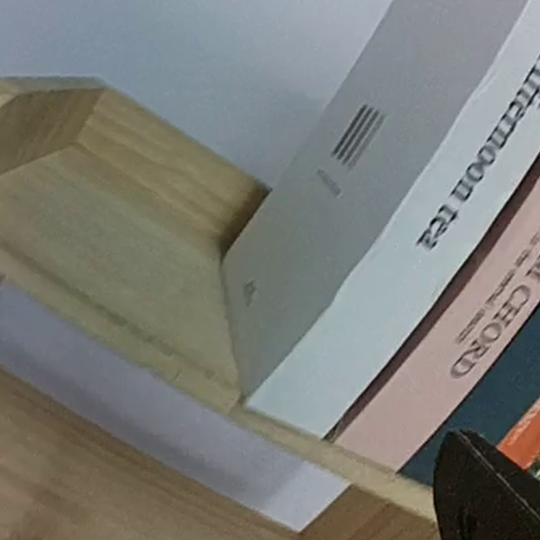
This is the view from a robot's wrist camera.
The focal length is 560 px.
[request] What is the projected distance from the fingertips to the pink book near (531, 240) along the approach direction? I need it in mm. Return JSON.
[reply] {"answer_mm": 109}
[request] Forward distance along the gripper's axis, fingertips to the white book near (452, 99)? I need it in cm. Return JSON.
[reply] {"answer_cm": 13.2}
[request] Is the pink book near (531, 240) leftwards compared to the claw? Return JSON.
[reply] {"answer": false}
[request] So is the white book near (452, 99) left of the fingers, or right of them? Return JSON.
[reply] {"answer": "right"}
